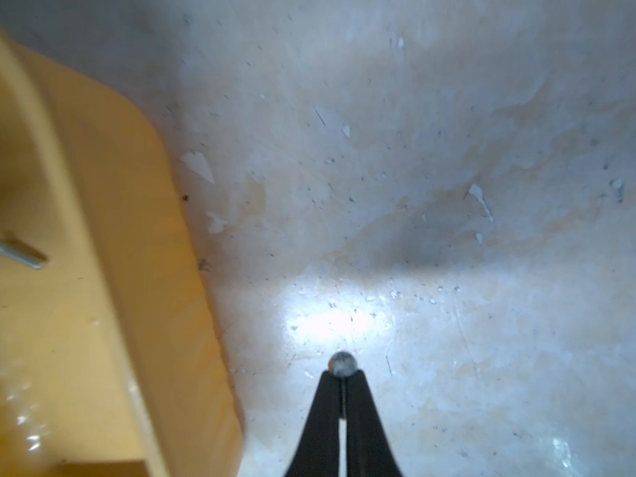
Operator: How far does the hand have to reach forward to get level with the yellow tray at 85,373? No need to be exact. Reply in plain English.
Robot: To be level with the yellow tray at 85,373, the gripper must still advance 5 centimeters.
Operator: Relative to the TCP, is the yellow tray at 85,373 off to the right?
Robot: no
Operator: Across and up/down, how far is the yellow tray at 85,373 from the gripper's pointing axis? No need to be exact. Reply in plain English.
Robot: The in-plane displacement from the gripper axis to the yellow tray at 85,373 amounts to 15 centimeters to the left and 5 centimeters down.
